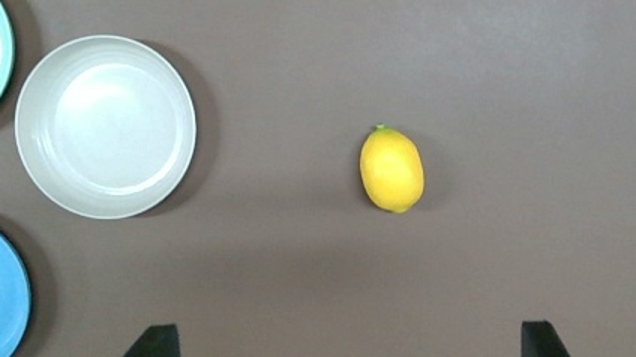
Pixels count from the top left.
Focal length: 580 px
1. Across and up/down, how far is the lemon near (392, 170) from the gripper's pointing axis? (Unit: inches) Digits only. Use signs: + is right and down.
(0.6, 1.5)
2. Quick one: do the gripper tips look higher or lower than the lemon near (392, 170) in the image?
lower
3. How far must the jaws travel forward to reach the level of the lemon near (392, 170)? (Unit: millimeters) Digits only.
409
